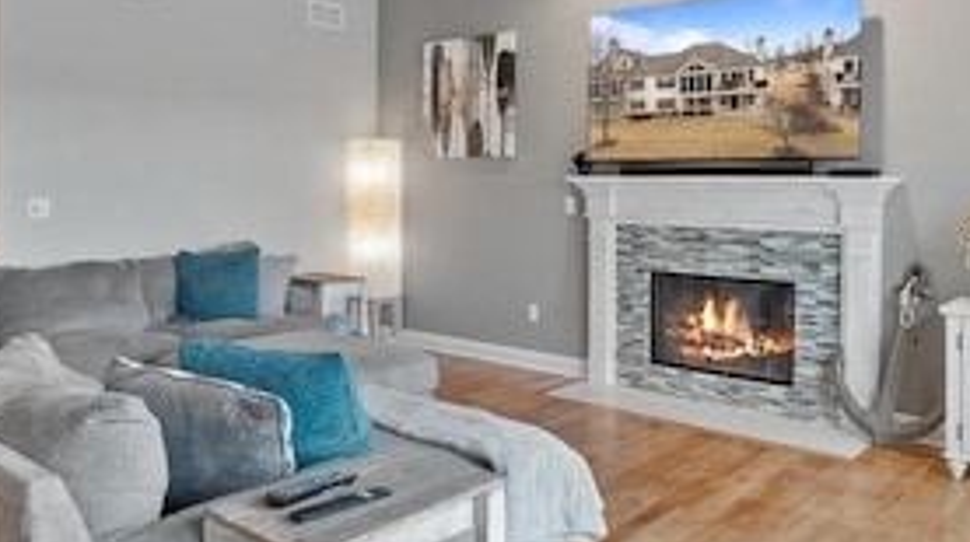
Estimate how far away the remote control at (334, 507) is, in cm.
178.2
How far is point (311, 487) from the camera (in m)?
1.875
